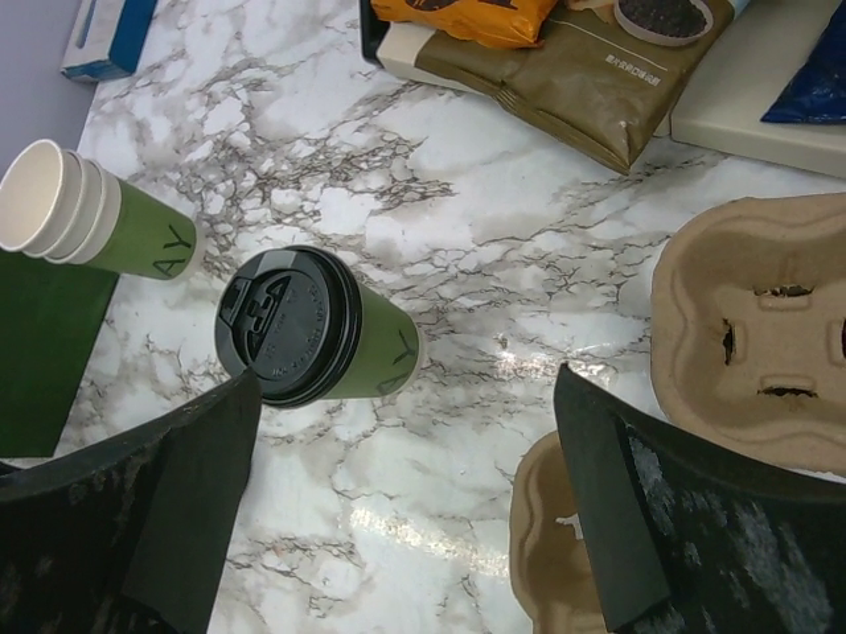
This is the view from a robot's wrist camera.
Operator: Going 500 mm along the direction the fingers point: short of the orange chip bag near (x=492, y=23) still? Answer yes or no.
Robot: no
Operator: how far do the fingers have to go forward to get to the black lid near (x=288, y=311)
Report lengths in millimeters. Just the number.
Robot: 99
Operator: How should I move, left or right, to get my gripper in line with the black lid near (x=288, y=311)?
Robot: left
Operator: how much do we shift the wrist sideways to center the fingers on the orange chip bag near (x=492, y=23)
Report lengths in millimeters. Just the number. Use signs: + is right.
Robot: +48
